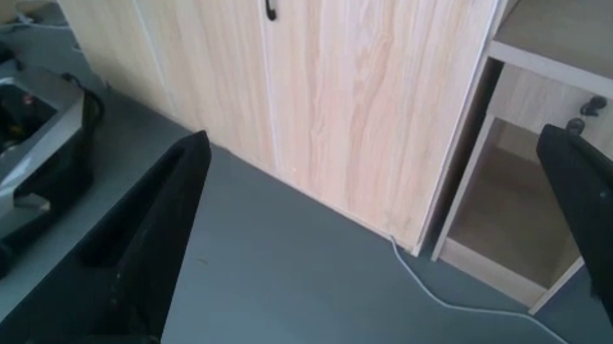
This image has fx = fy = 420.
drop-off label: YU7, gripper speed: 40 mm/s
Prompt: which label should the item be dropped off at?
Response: It should go to the spot labelled YU7.

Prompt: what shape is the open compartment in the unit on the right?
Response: roughly rectangular

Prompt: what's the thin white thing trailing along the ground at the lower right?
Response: It looks like a white cable.

Prompt: The grey floor located at (307,268) is how far from the camera (mm)? No need to be exact.
Response: 1017 millimeters.

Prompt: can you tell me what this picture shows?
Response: A view past two black gripper fingers of pale wood cabinets on a grey floor, with a white cable at the lower right and a dark and silver object on the left.

